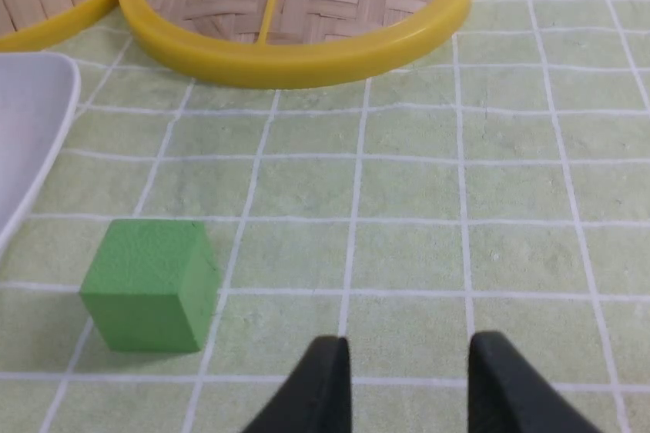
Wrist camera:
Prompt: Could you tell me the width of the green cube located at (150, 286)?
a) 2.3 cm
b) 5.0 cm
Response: b) 5.0 cm

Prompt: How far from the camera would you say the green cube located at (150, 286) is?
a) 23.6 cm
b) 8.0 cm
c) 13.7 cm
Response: a) 23.6 cm

